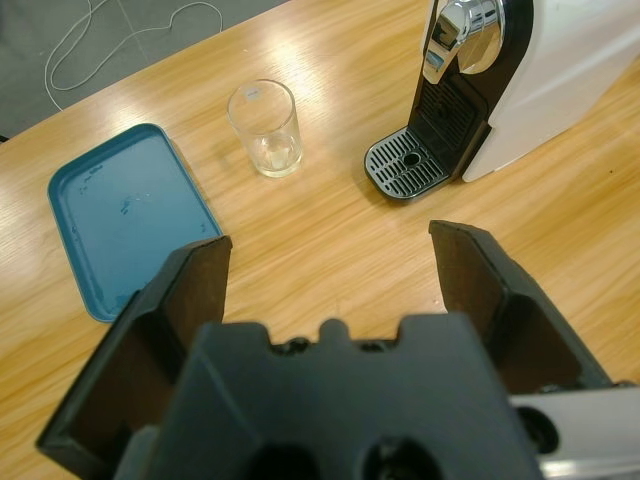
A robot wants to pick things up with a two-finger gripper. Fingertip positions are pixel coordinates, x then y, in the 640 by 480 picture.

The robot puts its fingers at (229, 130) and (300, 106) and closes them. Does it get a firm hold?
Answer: Yes

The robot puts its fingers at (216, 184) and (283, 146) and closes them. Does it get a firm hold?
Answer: No

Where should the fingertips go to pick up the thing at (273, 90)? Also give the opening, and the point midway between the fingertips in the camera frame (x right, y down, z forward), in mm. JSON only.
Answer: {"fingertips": [[227, 130], [301, 104]], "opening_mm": 90, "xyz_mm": [-72, -164, 342]}

